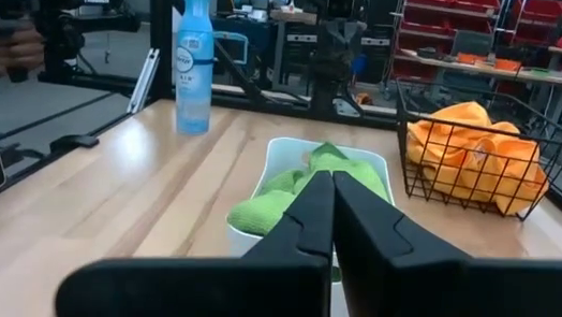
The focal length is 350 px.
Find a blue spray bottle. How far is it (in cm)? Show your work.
Position in the image: (194, 54)
Opposite edges: (175, 60), (212, 60)
Span in pixels = 212 − 175 = 37 px
True span ≈ 5.9 cm
Depth = focal length × true span ÷ span in pixels = 350 × 5.9 ÷ 37 = 55.8 cm
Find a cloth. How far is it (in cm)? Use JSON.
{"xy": [477, 162], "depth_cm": 44.3}
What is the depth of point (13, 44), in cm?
59.9
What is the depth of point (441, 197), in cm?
49.7
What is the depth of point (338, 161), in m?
0.359
